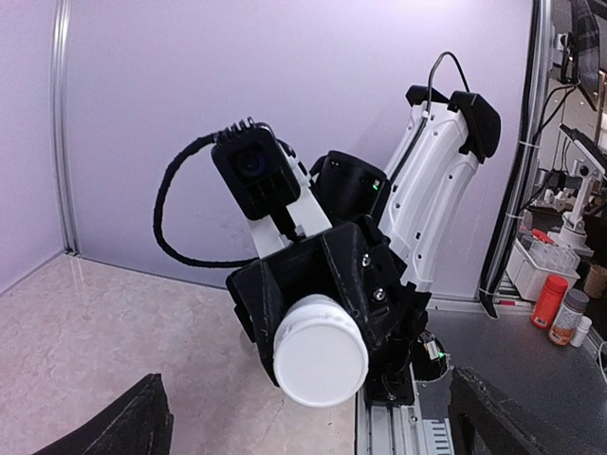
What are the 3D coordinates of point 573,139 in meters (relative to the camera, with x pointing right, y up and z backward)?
(0.473, 0.156, -0.443)

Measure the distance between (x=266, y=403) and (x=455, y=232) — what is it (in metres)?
0.478

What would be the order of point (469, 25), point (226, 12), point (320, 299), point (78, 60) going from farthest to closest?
point (78, 60)
point (226, 12)
point (469, 25)
point (320, 299)

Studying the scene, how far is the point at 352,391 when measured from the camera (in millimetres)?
95

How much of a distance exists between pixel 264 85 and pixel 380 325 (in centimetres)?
53.1

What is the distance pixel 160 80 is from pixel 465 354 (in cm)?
76.9

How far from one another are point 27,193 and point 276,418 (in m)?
0.698

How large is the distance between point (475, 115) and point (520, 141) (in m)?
0.310

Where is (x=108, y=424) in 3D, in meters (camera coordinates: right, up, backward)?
(-0.047, -0.047, -0.061)

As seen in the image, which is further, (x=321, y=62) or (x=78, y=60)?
(x=78, y=60)

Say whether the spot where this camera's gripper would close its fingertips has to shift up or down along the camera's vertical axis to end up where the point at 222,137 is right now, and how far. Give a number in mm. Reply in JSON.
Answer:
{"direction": "up", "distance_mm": 97}

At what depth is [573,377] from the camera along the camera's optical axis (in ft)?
1.381

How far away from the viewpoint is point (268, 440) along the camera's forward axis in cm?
34.4

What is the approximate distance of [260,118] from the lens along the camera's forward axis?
59.8cm

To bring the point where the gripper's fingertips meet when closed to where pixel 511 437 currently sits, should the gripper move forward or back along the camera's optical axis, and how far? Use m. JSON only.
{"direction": "back", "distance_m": 0.038}

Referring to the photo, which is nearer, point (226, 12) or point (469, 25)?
point (469, 25)

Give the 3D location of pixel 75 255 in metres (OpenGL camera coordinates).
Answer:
(-0.592, -0.070, -0.725)

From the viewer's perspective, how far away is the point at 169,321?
1.727 ft

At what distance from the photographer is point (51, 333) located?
0.436m

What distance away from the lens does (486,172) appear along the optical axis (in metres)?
0.578

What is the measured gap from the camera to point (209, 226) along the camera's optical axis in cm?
69.2

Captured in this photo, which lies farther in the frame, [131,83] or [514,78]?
[131,83]

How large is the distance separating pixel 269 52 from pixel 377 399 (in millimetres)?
591

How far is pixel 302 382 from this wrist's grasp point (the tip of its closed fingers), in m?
0.004

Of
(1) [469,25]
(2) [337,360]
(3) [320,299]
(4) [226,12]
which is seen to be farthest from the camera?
(4) [226,12]

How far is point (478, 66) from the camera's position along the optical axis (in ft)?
1.667

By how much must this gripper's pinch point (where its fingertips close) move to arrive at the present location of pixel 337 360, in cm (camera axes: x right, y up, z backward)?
(0.8, 1.1, 0.0)
